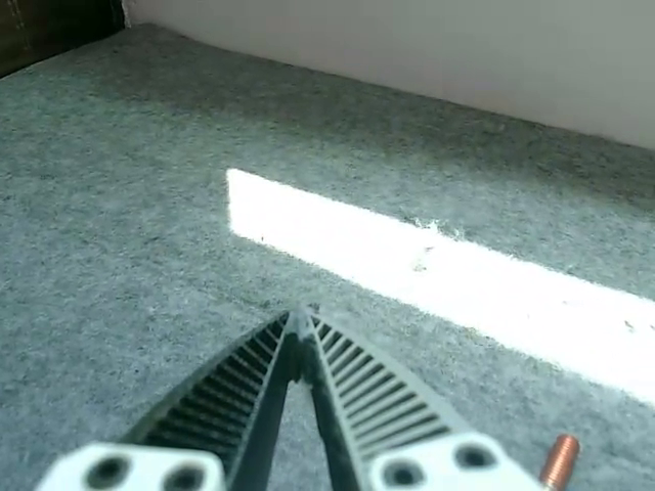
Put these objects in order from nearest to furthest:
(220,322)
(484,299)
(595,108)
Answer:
(220,322)
(484,299)
(595,108)

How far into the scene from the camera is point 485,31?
0.396 meters

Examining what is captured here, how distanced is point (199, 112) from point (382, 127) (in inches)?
6.32

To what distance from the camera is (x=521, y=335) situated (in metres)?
0.249

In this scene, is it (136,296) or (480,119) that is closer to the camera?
(136,296)

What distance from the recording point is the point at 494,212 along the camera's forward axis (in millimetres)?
324

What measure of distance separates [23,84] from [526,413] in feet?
1.594

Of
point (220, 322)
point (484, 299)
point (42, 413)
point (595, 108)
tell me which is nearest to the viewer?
point (42, 413)

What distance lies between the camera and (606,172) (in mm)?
367

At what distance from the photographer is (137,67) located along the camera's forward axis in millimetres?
463

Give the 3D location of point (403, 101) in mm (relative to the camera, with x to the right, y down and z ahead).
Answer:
(72, -136, 438)

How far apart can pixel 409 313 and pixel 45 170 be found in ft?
0.907

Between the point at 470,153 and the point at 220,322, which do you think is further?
the point at 470,153

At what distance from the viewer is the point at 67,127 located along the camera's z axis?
376 mm

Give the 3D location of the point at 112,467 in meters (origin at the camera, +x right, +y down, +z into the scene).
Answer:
(-0.032, 0.033, 0.069)

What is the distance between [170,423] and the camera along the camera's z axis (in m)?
0.080

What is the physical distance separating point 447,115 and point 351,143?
0.106 meters

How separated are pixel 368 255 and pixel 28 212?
222 millimetres

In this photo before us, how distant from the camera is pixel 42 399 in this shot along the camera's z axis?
210 mm

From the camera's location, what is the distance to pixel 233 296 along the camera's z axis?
0.847 feet

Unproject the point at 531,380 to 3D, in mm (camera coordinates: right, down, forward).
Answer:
(101, 67, 229)

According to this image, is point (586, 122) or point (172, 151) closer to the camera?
point (172, 151)

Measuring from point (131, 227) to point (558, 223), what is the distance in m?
0.284
